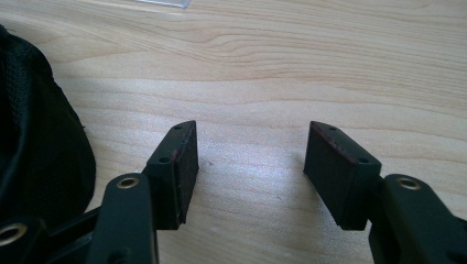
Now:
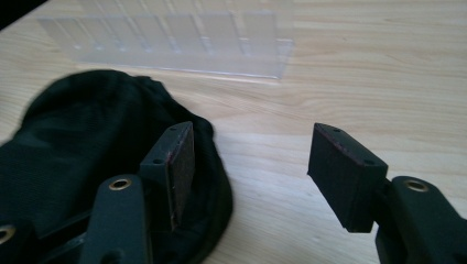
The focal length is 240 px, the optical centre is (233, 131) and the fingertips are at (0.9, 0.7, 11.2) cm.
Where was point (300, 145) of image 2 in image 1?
[203, 95]
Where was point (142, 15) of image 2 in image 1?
out of view
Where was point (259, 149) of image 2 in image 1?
[145, 100]
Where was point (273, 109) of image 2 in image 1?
[172, 47]
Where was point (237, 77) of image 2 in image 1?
[126, 3]
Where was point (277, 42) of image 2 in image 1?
out of view
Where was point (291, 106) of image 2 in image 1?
[197, 43]
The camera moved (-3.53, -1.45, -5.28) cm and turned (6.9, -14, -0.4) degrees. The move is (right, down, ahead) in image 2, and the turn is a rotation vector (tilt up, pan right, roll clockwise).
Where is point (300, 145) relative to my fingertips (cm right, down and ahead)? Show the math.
Match in image 1: (203, 95)
Lens distortion: small
Corrected for the turn = (203, 95) rotated by (-6.9, 14, 0.4) degrees = (262, 124)
Parallax in x = 262 - 300 = -38 px
Pixels from centre = 262 - 233 = 29 px
Depth = (focal length * move right - pixels from centre * move ahead) / parallax = (240 * (-3.53) - 29 * (-5.28)) / (-38) = (-847.2 - (-153.12)) / (-38) = -694.08 / (-38) = 18.3 cm
Right of the camera = (x - centre x) * depth / focal length = (300 - 233) * 18.3 / 240 = 5.1 cm
Down from the camera = (y - centre y) * depth / focal length = (145 - 131) * 18.3 / 240 = 1.1 cm
Offset = (right, down, depth) - fingertips = (5.1, 1.1, 18.3) - (0.9, 0.7, 11.2) = (4.2, 0.4, 7.1) cm
Is that point where the fingertips would close? no
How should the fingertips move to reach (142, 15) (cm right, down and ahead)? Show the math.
Match in image 1: out of view, so can't triangulate
Estimated depth ≈ 22.6 cm
Right of the camera = (x - centre x) * depth / focal length = (142 - 233) * 22.6 / 240 = -8.6 cm
Down from the camera = (y - centre y) * depth / focal length = (15 - 131) * 22.6 / 240 = -10.9 cm
Offset = (right, down, depth) - fingertips = (-8.6, -10.9, 22.6) - (0.9, 0.7, 11.2) = (-9.5, -11.6, 11.4) cm
Is that point where the fingertips would close? no
